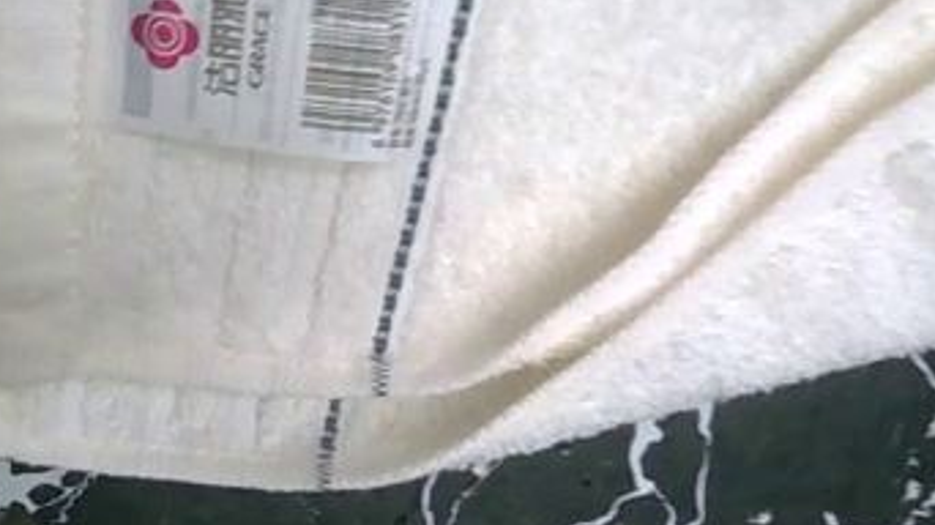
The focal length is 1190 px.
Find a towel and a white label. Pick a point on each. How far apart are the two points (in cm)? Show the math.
Towel: at (572, 77), depth ≈ 18.8 cm
White label: at (282, 36), depth ≈ 17.8 cm
Gap across the image ≈ 4.6 cm
Depth gap = 18.8 - 17.8 = 1.0 cm
Straight-line distance = √(gap across the image² + depth gap²) = √(4.6² + 1.0²) = 4.7 cm
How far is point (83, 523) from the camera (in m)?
0.21
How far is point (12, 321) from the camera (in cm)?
18.8
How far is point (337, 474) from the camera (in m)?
0.20
